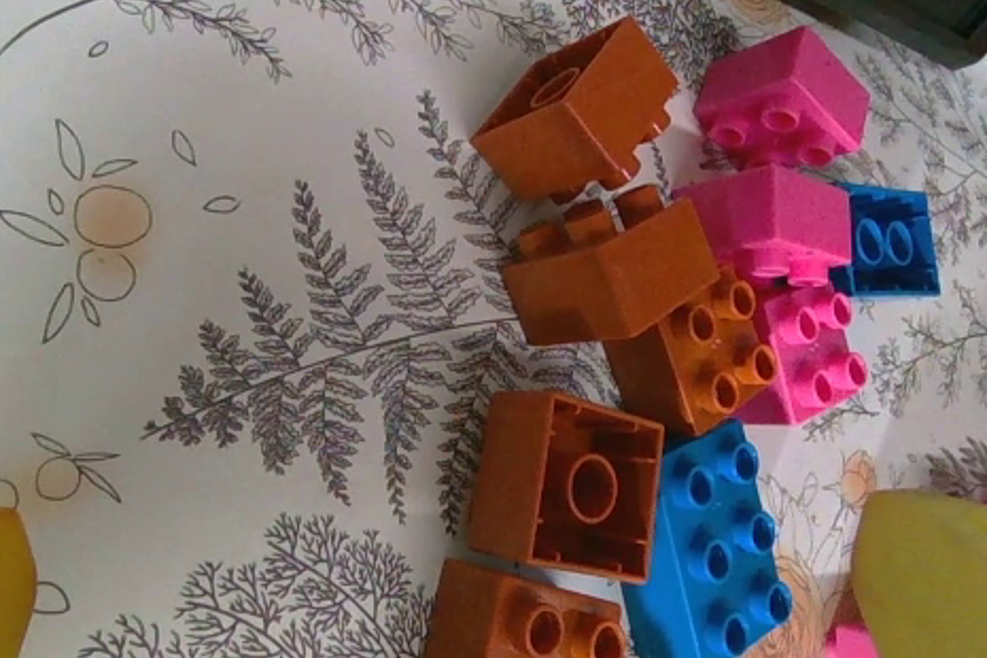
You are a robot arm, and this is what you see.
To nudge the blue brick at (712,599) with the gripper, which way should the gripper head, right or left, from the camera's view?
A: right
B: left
A
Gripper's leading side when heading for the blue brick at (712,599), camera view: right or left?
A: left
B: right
B
